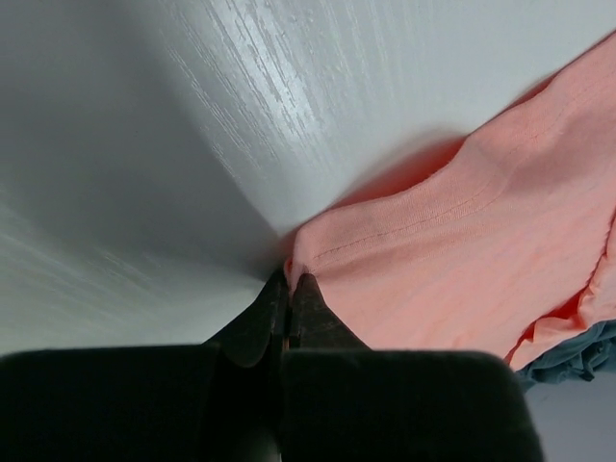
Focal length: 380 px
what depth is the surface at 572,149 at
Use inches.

6.6 in.

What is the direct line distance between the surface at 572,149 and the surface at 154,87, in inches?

6.9 in.

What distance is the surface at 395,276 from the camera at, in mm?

181 mm.

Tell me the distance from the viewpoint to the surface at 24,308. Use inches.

4.2 in.

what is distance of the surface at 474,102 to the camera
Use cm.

12.1 cm.

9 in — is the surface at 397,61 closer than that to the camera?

Yep.

